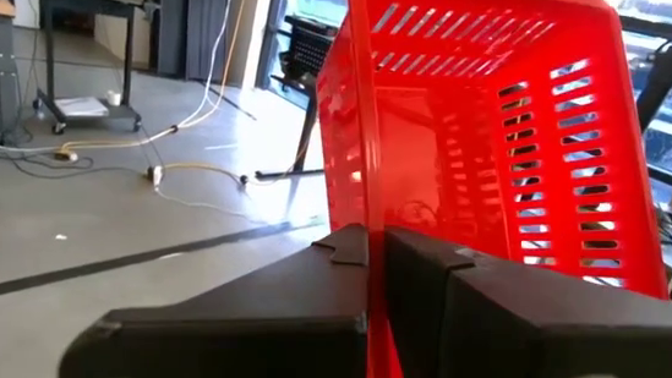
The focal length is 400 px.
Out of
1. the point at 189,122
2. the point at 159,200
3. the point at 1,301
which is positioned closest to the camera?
the point at 1,301

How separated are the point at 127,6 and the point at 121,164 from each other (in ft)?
4.230

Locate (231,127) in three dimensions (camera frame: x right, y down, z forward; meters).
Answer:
(-0.979, -0.578, 3.727)

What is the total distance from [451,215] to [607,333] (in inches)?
6.88

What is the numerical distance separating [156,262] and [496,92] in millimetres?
1915

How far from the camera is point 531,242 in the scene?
202mm

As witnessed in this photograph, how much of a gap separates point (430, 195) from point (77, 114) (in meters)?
3.272

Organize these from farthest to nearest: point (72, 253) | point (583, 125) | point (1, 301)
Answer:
1. point (72, 253)
2. point (1, 301)
3. point (583, 125)

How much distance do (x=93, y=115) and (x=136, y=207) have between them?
1.163 metres

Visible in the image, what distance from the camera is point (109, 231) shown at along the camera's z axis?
194.5 centimetres

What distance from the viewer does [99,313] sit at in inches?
59.32

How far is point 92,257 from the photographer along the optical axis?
1.760 meters

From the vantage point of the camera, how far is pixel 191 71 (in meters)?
4.571

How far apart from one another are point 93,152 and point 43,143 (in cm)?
29.7

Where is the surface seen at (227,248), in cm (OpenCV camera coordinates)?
(-56.8, 31.2, 207.9)

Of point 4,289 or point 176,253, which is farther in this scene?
point 176,253

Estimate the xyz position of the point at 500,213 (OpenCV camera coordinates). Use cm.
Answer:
(8.8, 1.3, 21.2)

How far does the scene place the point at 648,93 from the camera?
110.6 centimetres

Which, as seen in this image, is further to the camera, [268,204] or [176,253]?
[268,204]

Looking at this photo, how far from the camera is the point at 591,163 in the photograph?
7.04 inches

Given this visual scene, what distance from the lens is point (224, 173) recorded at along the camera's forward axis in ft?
9.335

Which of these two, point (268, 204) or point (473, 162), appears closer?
point (473, 162)

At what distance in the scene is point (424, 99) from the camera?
21.2 centimetres
